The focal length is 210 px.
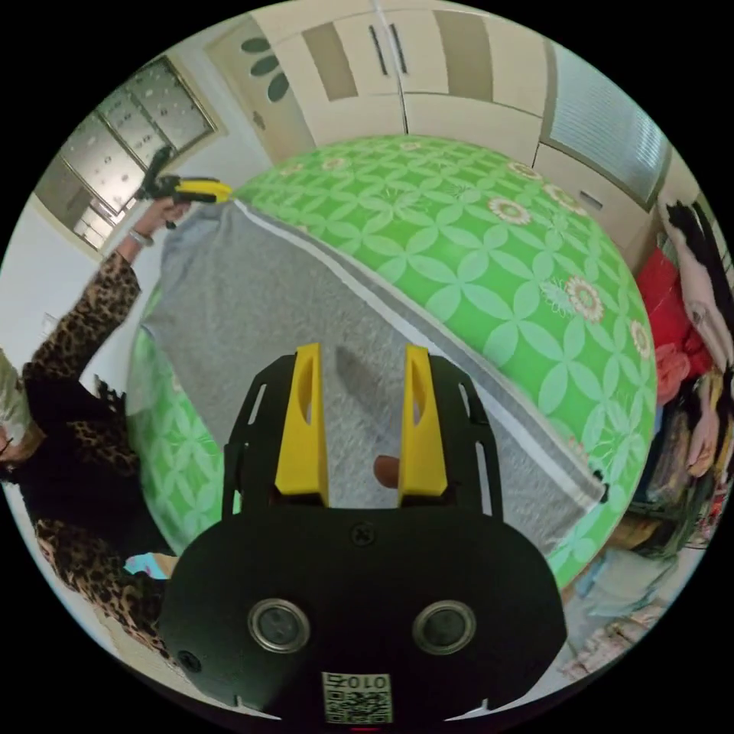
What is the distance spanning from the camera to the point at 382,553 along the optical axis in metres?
0.042
